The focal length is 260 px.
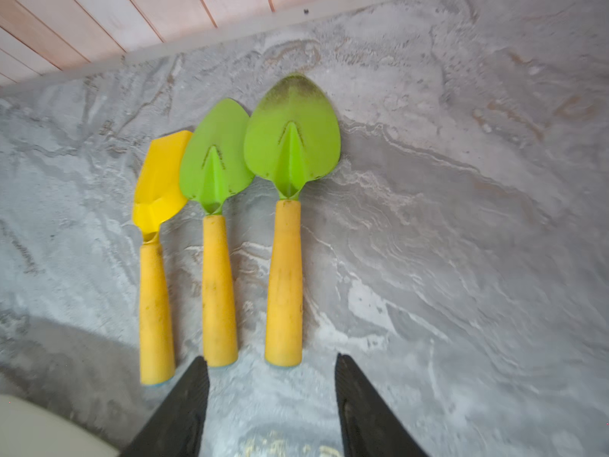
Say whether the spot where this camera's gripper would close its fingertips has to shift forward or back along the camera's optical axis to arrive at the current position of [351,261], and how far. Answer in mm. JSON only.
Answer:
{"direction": "forward", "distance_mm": 87}

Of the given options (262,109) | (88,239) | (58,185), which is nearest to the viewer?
(262,109)

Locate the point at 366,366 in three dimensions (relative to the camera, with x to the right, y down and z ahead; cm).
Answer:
(3.8, 8.2, 17.0)

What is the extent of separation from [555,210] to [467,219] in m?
0.041

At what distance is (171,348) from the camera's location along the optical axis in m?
0.192

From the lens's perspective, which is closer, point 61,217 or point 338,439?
point 338,439

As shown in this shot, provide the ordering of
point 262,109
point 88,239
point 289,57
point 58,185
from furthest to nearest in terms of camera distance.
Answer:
point 58,185 > point 88,239 > point 289,57 > point 262,109

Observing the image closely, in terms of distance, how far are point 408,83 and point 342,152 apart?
63mm

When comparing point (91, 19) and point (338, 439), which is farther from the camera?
point (91, 19)

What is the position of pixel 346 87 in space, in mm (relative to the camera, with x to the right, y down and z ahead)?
(30, -101, 201)

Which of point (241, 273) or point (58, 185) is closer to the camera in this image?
point (241, 273)

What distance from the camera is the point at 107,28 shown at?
27.3 centimetres

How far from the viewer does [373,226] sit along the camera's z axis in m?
0.182

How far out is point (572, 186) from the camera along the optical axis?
16.1 centimetres

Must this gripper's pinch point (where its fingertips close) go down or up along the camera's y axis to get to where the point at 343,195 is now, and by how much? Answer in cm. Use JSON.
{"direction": "up", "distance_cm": 7.2}

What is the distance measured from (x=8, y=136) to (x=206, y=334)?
0.426 m

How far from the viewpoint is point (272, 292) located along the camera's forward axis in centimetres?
16.4

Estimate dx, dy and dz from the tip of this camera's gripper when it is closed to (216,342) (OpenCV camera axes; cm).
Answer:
(-5.0, 2.3, 7.5)

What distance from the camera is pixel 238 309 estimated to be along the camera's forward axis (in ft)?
0.645

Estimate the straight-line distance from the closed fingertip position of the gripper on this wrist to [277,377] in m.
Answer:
0.101

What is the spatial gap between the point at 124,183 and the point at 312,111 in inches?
8.05

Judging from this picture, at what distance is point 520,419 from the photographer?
0.495ft

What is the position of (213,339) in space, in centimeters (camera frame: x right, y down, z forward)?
(-6.3, 7.1, 17.0)

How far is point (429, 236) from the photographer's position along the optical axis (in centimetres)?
17.3

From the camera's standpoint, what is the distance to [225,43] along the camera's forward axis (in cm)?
23.7

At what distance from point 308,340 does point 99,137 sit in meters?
0.303

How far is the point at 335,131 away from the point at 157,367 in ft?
0.683
